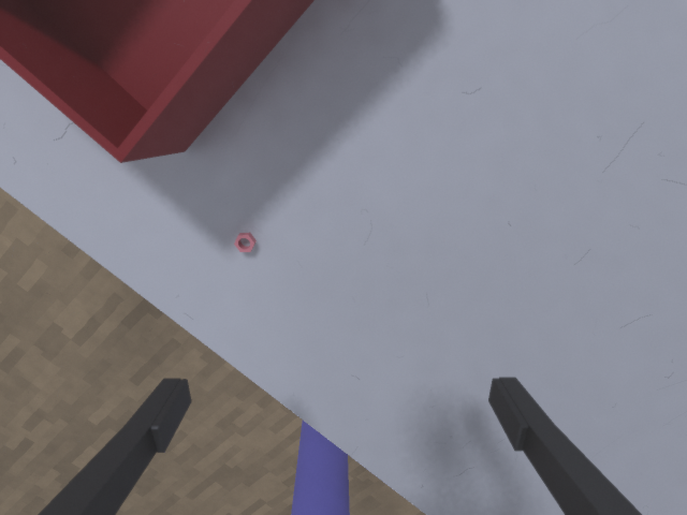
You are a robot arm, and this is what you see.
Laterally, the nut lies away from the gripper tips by 2.1 inches left.
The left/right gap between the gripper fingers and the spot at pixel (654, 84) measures 6.0 inches right.
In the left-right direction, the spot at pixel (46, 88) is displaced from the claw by 3.8 inches left.
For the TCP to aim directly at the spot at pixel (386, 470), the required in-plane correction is 1.3 inches right and 5.9 inches down.
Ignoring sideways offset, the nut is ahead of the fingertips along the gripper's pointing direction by 3.4 inches.
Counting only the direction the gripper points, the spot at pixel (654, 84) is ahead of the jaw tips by 3.6 inches.
